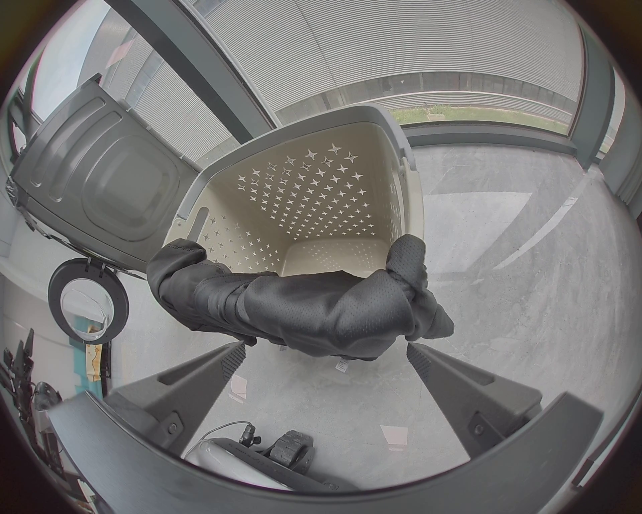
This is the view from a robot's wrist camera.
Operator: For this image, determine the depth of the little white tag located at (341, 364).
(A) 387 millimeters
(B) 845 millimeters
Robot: A
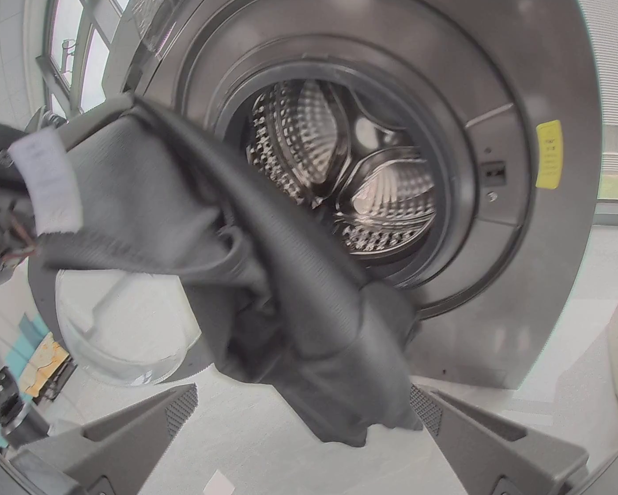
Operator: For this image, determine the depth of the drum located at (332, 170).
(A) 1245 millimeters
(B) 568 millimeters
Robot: B
